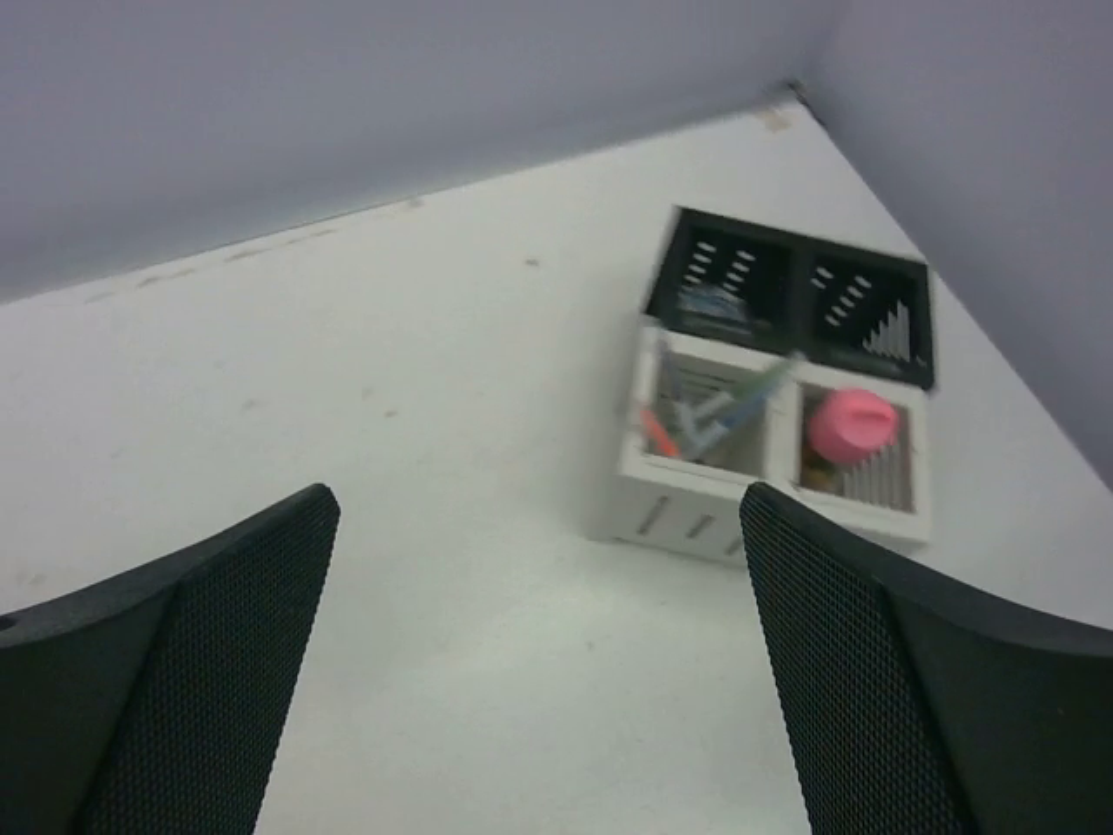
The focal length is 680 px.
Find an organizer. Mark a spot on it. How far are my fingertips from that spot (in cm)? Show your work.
Where the fingertips would meet: at (530, 535), depth ≈ 14.8 cm
Organizer: at (774, 291), depth ≈ 50.0 cm
Forward = object depth - fingertip depth = 50.0 - 14.8 = 35.2 cm
Right of the fingertips ≈ 16.1 cm
Down from the fingertips ≈ -12.2 cm
Distance = √(forward² + right² + down²) = √(35.2² + 16.1² + (-12.2)²) = 40.6 cm
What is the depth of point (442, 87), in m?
0.595
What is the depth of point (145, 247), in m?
0.584
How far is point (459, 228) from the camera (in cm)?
62.1
